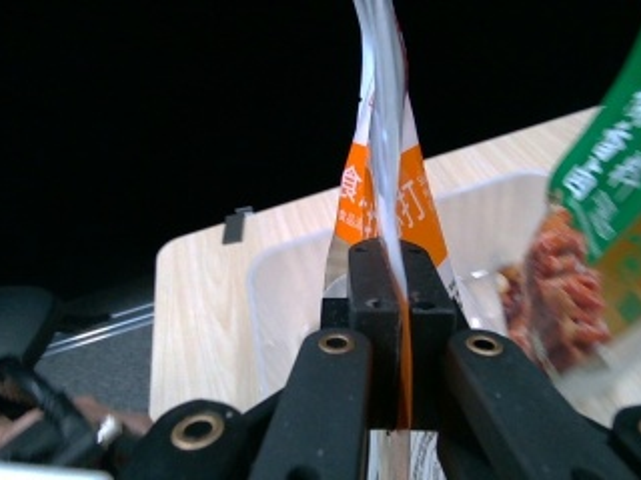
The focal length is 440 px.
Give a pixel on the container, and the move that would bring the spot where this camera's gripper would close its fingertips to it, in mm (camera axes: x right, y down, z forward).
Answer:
(291, 291), offset (-36, 32, 222)

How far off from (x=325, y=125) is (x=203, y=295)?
613 mm

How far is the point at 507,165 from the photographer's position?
466mm

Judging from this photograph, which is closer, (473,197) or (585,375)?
(585,375)

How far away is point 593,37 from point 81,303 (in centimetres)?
150.0

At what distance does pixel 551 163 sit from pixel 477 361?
460mm

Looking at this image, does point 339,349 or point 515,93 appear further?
point 515,93

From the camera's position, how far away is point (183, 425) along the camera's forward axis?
0.058 meters

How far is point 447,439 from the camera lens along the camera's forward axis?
72mm

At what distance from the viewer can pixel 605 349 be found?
21.1 cm

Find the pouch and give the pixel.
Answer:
(383, 189)

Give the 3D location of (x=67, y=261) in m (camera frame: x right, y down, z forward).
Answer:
(-0.590, 0.049, 1.038)

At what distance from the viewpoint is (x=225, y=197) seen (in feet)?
3.296

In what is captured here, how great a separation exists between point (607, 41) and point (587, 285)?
3.564 ft

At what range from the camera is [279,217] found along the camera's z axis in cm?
48.4

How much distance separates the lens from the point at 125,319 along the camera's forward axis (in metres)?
1.286

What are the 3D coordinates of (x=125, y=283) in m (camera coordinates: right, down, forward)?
(-0.500, 0.110, 1.138)

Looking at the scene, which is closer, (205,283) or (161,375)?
(161,375)

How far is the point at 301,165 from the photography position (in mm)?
994
